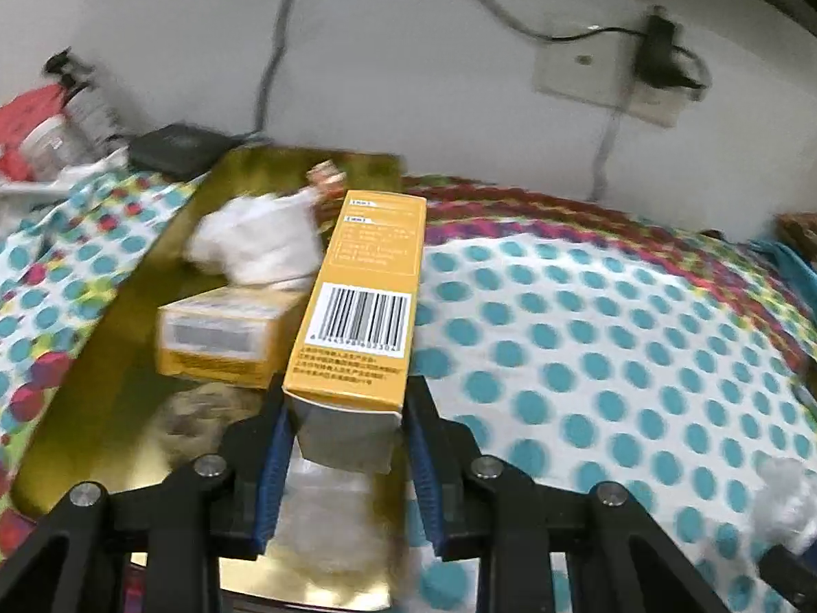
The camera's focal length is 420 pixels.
Input: Which way, left or right, should the gold tray at 93,435 be dragged across the image to reach the barcode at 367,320?
Output: right
Input: How does the barcode compare with the gold tray at 93,435 in distance from the camera? Answer closer or farther.
Output: closer
Input: Would the gripper, opening to 50 mm, be wide enough for the barcode? Yes or no?
Output: Yes.
Input: Down or up in the picture: which way must the barcode go to end up at the gold tray at 93,435?
Output: down
